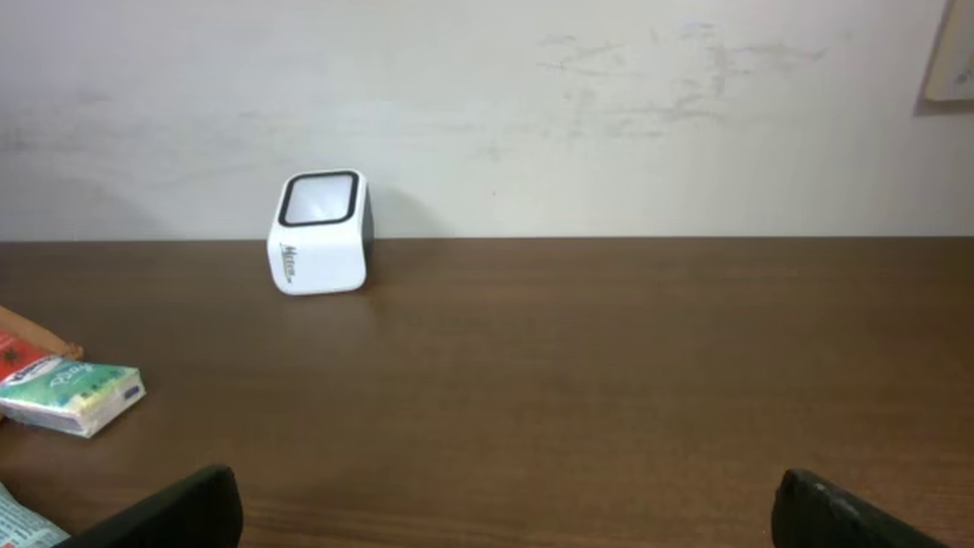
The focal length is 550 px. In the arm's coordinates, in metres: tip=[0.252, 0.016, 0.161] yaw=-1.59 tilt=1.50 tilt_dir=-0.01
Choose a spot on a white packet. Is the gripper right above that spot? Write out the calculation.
White packet: pixel (12, 533)
Where the gripper would land: below the image
Offset right in the image ≈ -0.255 m
Offset up in the image ≈ 0.111 m
Image right, in the arm's axes = (cos(yaw), sin(yaw)) = (cos(-1.59), sin(-1.59)) = (-0.019, -1.000)
Image up, in the arm's axes = (-sin(yaw), cos(yaw)) = (1.000, -0.019)
Move = offset right × image right + offset up × image up = -0.255 × (-0.019, -1.000) + 0.111 × (1.000, -0.019) = (0.116, 0.253) m
Target = tip + move = (0.252, 0.016) + (0.116, 0.253) = (0.368, 0.269) m
Length of the move = √(0.116² + 0.253²) = 0.278 m
Lined up (within 0.02 m)? 0.278 ≥ 0.02, so no
